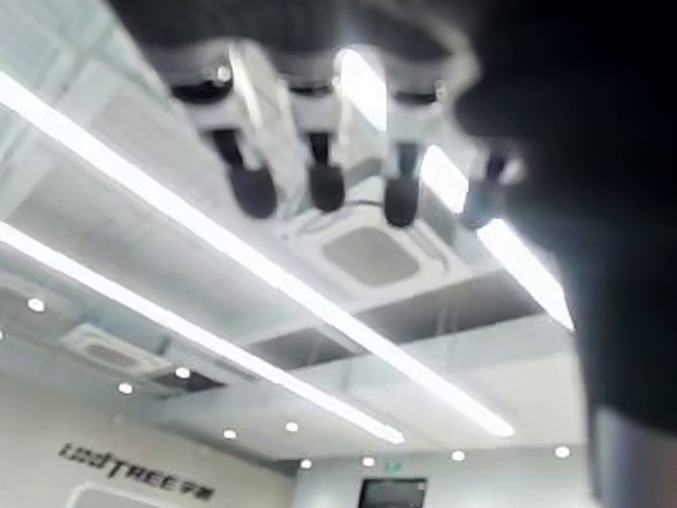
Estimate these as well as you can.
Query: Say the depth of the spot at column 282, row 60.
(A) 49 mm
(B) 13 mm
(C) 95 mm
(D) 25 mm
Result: (C) 95 mm
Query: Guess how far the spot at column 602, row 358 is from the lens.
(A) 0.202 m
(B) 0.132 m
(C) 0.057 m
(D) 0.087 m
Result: (C) 0.057 m
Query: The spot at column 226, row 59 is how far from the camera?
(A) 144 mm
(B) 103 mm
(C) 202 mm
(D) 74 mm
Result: (B) 103 mm
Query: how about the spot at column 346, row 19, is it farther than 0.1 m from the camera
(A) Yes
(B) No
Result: (B) No
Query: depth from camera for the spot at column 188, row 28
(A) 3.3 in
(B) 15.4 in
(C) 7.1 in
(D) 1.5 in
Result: (A) 3.3 in
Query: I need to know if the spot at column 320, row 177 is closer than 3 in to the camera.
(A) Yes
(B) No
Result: (B) No
